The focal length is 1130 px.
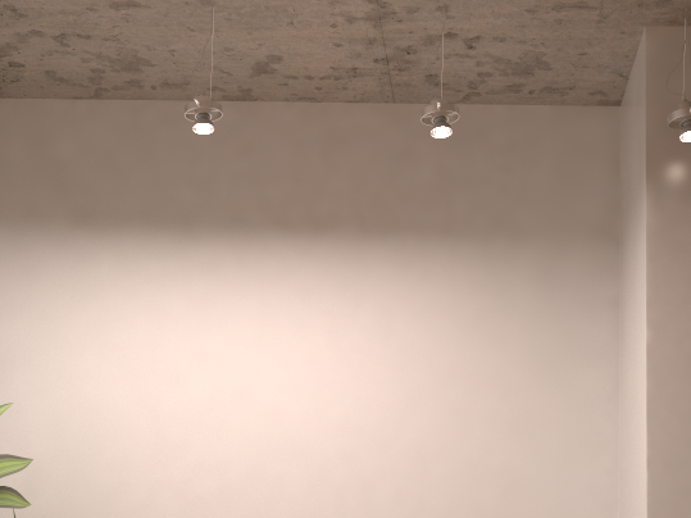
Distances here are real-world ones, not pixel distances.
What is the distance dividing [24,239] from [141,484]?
1.17 meters

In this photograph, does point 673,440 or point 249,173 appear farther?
point 249,173

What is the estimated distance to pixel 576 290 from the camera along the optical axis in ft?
14.8

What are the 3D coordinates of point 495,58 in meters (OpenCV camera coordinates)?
(0.57, -0.76, 4.33)

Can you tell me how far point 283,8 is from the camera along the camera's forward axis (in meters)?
4.05

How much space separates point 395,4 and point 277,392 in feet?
5.23

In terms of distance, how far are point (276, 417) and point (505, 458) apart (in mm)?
921

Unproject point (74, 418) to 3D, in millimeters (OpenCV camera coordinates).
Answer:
(-1101, 650, 4596)

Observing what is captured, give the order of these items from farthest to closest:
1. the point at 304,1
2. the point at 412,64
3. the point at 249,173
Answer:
the point at 249,173 > the point at 412,64 > the point at 304,1

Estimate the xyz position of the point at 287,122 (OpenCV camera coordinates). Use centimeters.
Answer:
(-24, -58, 484)

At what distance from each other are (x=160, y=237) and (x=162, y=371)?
1.86 feet

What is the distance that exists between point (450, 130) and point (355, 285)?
1.01 metres

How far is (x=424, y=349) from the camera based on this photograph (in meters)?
4.51

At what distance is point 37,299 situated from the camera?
4.75 metres

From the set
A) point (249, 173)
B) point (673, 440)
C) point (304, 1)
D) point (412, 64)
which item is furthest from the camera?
point (249, 173)

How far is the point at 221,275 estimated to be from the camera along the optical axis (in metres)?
4.69

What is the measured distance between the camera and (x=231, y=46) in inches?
172

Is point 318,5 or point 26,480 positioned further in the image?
point 26,480

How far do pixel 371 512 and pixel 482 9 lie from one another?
1.93 m

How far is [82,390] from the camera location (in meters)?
4.62

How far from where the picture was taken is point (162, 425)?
14.9 feet

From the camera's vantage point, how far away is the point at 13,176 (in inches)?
194

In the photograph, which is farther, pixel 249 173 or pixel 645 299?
pixel 249 173
